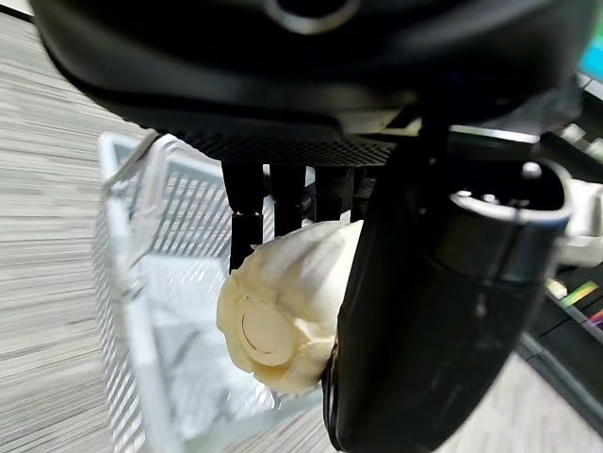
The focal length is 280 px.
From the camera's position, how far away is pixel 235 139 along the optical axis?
69 millimetres

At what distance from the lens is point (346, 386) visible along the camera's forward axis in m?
0.079

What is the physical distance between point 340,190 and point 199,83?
9.6 cm

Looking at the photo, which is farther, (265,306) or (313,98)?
(265,306)

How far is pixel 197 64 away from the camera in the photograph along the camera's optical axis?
45 mm

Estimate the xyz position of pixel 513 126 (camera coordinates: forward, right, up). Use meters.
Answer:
(0.053, 0.036, 0.021)

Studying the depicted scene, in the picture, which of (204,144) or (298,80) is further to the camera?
(204,144)

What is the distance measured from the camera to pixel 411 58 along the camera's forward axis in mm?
43

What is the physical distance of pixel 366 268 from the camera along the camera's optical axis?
66mm

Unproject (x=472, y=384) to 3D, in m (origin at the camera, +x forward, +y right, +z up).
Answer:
(0.062, 0.034, -0.031)

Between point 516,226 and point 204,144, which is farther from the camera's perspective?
point 204,144

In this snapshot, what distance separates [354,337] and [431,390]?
0.066 feet

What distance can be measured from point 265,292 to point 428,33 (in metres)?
0.089

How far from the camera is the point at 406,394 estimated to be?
67mm

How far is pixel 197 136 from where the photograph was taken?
0.229 feet

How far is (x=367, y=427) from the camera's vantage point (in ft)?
0.250

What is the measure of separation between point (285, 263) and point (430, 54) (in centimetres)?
8.0

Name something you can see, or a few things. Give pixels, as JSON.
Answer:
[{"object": "basket wall", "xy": [140, 282]}, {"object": "cabbage", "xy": [284, 321]}]
